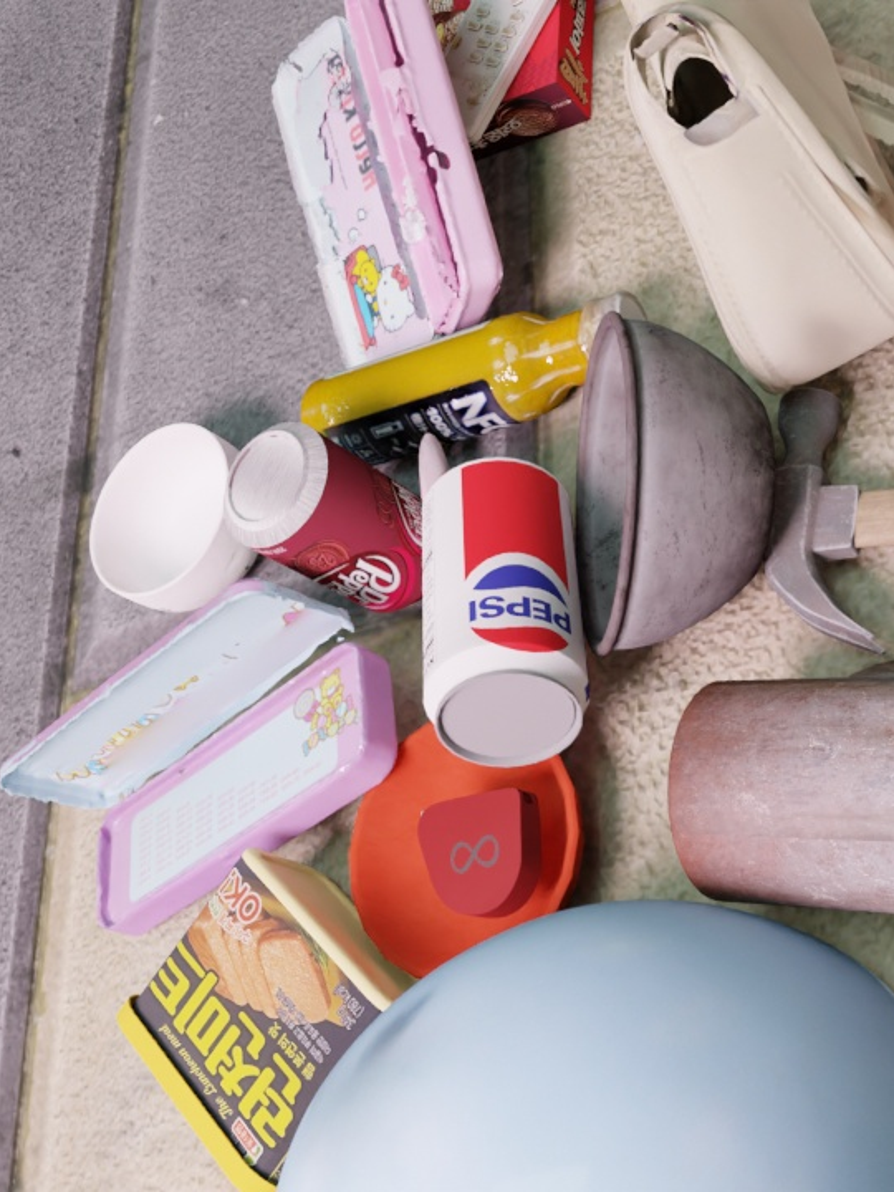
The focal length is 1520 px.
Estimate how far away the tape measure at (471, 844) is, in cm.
64.9
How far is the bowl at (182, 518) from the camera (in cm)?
85.0
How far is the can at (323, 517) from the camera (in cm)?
74.2
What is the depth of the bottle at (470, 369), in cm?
76.7
